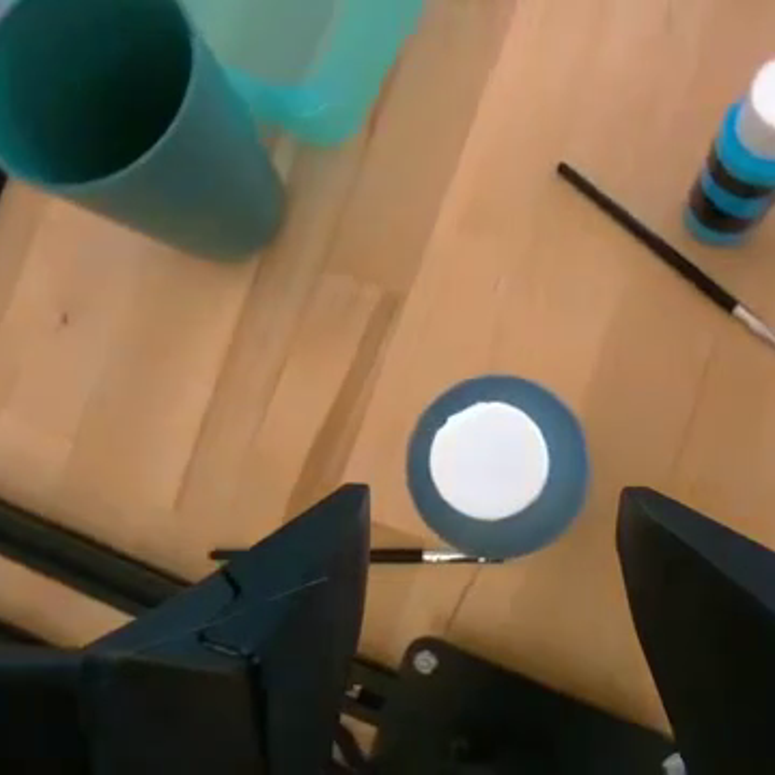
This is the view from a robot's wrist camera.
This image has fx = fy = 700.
- in-plane offset from the gripper's centerline to the thin paintbrush @ (633, 227): 8 cm to the right; 2 cm up.
- end effector tip to the blue paint bottle @ (769, 138) distance: 19 cm.
- camera depth of the white cap @ (491, 459): 16 cm.
- fingers to the thin paintbrush @ (633, 227) forward along the approach axis: 23 cm.
